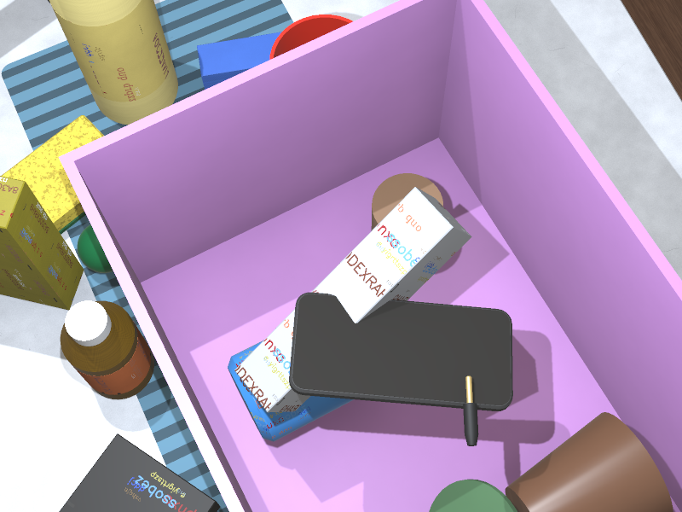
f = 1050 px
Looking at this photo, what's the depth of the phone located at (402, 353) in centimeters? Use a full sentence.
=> From the viewpoint of this photo, the phone located at (402, 353) is 69.1 cm away.
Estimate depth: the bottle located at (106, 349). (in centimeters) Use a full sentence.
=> The depth of the bottle located at (106, 349) is 76.0 cm.
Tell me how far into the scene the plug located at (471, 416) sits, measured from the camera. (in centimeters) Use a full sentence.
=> Measured from the camera, the plug located at (471, 416) is 66.9 cm away.
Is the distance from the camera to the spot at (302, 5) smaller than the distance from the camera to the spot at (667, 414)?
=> Nope.
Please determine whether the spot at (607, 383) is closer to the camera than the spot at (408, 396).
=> Nope.
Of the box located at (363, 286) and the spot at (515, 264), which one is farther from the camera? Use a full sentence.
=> As for the spot at (515, 264) and the box located at (363, 286), the farther away is the spot at (515, 264).
